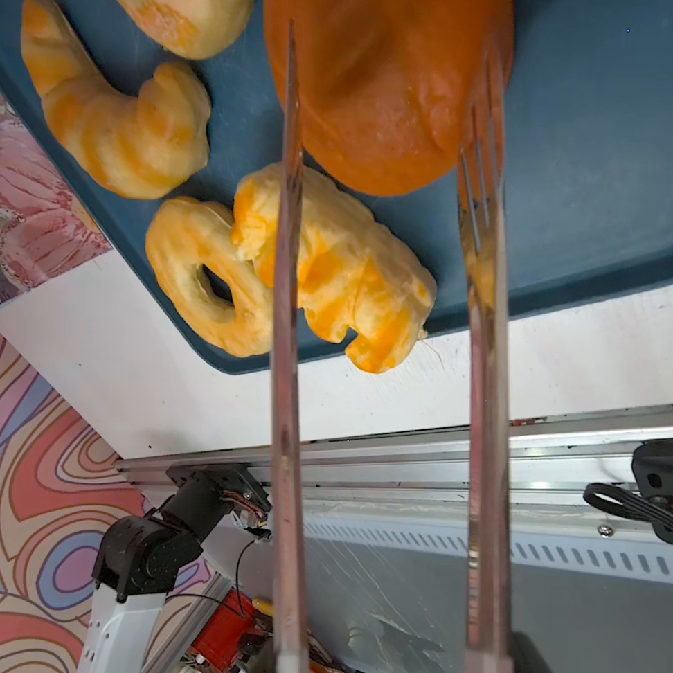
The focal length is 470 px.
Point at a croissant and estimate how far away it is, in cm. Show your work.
Pixel: (138, 143)
Edge pixels: (28, 71), (208, 155)
Size in the image = √((208 - 28)² + (155 - 71)²) = 199 px
Actual size ≈ 11.1 cm
Distance = focal length · actual size / size in the image = 470 · 11.1 / 199 = 26.2 cm
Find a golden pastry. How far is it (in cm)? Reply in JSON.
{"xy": [188, 238], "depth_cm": 28.2}
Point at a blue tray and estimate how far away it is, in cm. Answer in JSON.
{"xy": [631, 163], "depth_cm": 17.8}
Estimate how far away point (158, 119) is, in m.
0.234
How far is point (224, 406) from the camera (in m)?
0.472
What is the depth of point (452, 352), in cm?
28.5
